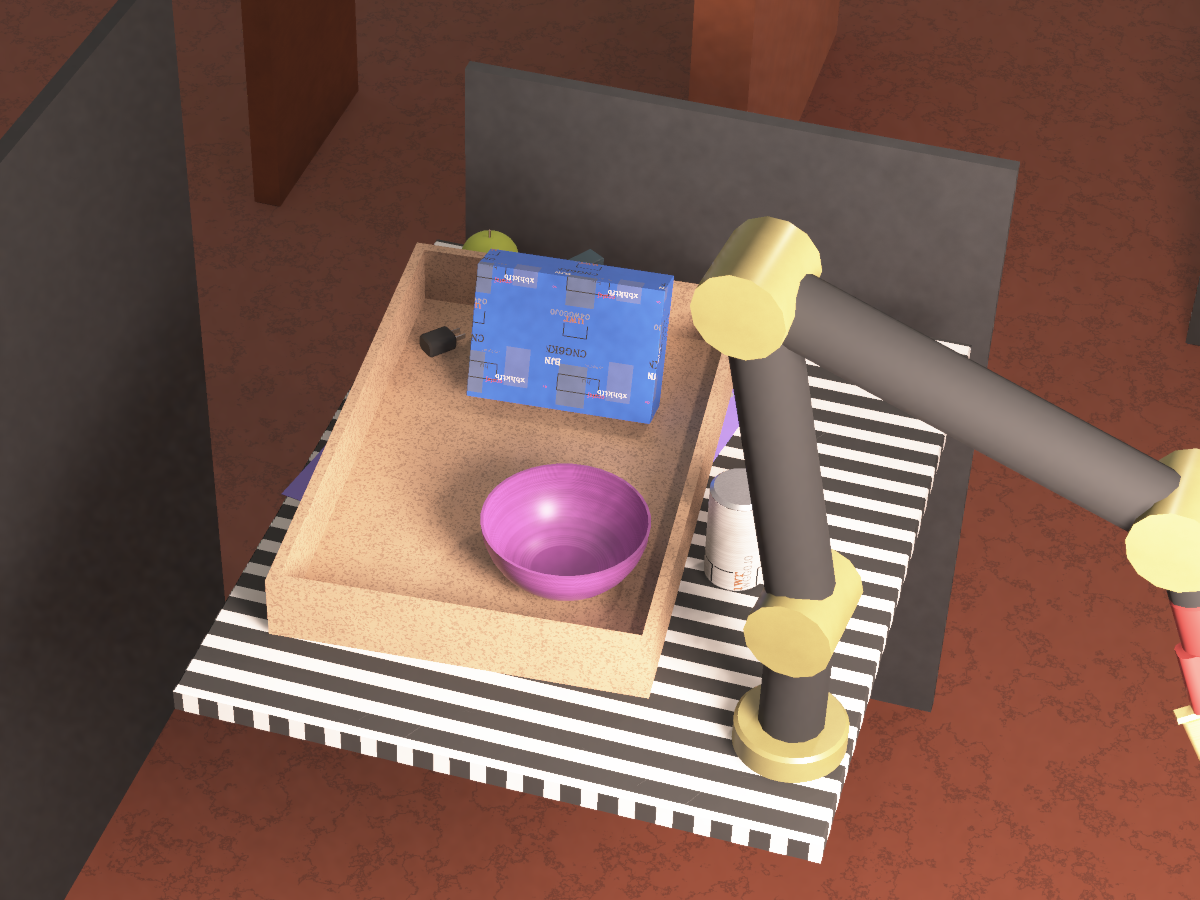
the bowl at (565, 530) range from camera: 2.8 meters
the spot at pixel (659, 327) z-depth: 2.9 meters
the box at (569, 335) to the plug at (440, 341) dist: 0.2 meters
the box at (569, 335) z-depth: 2.9 meters
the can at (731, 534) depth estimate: 2.7 meters
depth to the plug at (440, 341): 3.0 meters
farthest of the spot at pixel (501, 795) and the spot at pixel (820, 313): The spot at pixel (501, 795)
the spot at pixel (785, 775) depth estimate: 2.6 meters
